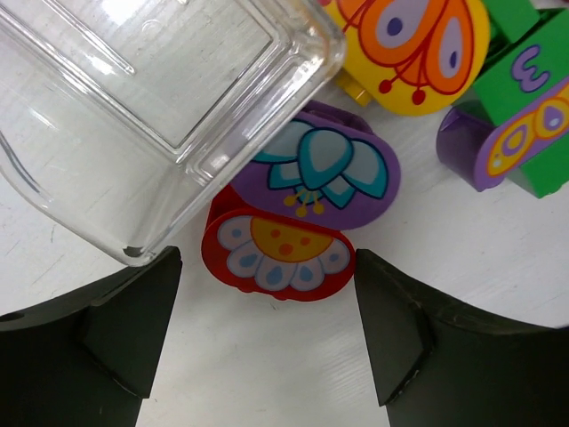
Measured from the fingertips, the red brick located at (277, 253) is 1.2 cm away.
